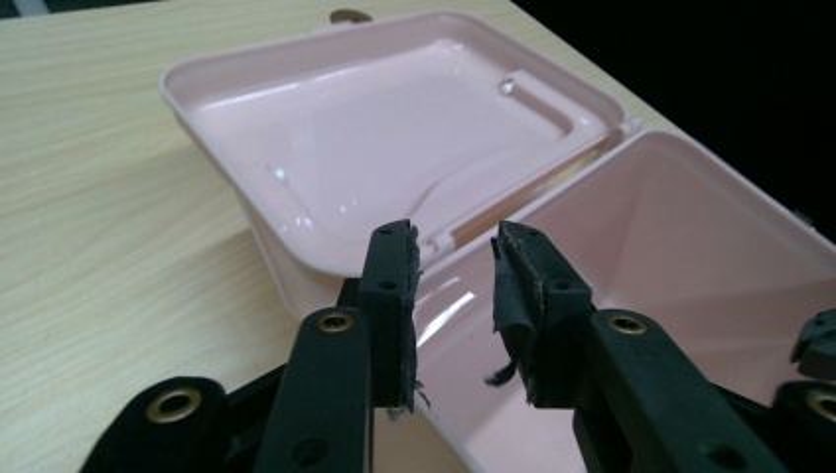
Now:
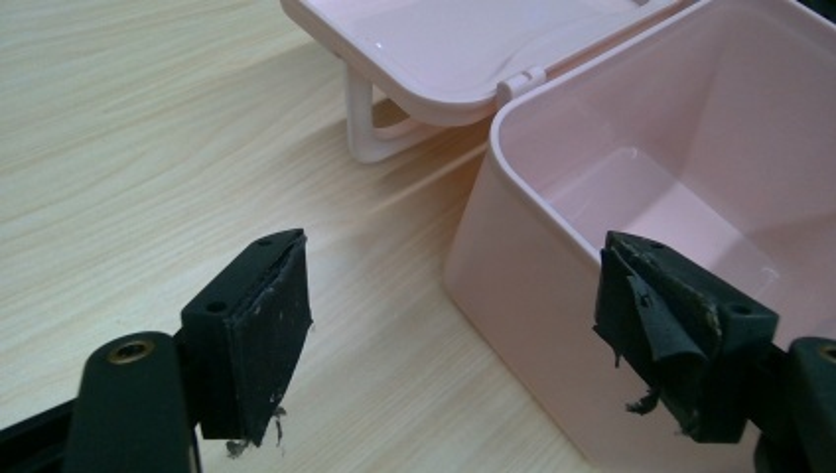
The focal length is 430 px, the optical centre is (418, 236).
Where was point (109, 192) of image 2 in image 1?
out of view
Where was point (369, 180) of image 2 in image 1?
[279, 294]
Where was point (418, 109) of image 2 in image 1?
[312, 269]
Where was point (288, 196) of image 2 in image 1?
[181, 313]
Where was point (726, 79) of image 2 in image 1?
[648, 209]
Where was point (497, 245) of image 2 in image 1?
[397, 428]
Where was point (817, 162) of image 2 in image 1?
[731, 300]
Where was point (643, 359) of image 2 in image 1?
on the gripper
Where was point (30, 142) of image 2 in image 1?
out of view
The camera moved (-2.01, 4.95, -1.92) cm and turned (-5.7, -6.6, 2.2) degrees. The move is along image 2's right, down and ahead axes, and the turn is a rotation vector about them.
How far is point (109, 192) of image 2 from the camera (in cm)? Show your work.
Match in image 1: out of view, so can't triangulate
Depth by eye: about 26.2 cm
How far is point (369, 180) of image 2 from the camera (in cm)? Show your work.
Match in image 1: (279, 294)
Lens distortion: small
With the camera's turn undone = (279, 294) rotated by (5.7, 6.6, -2.2) degrees = (334, 254)
Parallax in y = 254 - 180 = 74 px
Pixels from centre = 254 - 236 = 18 px
Depth = (focal length * move down - pixels from centre * move ahead) / parallax = (430 * 4.95 - 18 * (-1.92)) / 74 = (2128.5 - (-34.56)) / 74 = 2163.06 / 74 = 29.2 cm
